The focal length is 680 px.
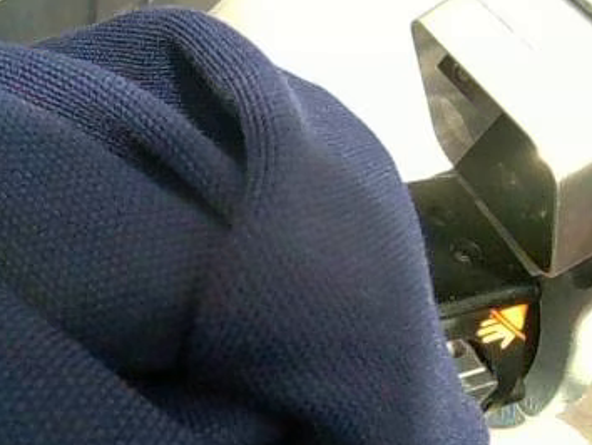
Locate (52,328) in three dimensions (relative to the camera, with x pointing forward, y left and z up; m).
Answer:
(0.057, 0.021, -0.009)

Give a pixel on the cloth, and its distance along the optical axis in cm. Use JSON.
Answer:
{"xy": [52, 328], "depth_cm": 5.7}

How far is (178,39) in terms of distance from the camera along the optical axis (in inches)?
2.85

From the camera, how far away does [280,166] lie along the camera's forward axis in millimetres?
65

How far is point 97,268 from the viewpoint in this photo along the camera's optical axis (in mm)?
59

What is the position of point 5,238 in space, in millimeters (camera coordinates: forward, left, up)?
(58, 25, -1)

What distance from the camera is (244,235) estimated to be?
6.2 cm

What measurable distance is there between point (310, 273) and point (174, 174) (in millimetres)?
16

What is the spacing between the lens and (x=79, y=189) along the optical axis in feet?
0.200

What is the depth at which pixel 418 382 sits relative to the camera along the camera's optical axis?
66 mm

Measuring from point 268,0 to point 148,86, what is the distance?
1.336 ft

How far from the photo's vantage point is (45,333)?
0.056 m

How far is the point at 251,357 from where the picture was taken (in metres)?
0.060

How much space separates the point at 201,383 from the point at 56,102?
0.101 ft

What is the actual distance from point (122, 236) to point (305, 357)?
0.064 ft
